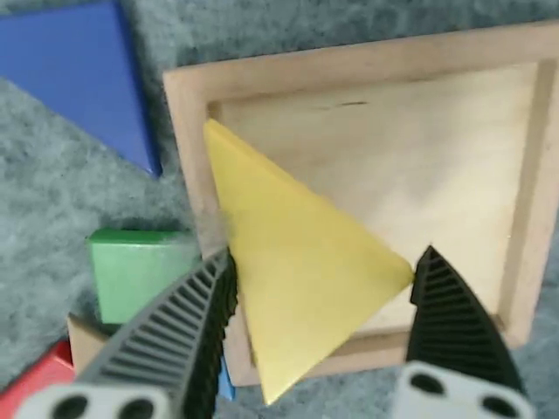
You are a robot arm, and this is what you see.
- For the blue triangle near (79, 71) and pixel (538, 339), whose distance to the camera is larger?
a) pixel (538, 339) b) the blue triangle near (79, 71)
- a)
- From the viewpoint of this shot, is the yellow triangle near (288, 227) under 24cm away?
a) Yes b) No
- a)
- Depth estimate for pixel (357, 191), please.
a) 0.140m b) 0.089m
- a)
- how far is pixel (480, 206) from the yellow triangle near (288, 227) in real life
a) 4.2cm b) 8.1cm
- b)
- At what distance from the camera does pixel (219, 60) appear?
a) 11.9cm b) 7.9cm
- a)
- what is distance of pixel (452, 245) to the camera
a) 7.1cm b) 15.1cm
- b)
